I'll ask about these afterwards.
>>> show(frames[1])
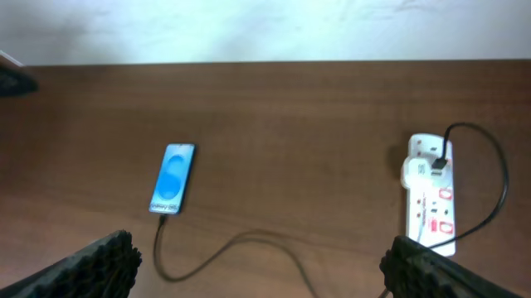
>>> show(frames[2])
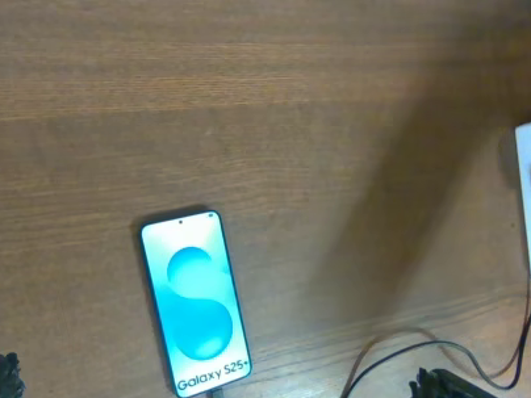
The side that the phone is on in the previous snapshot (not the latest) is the left.
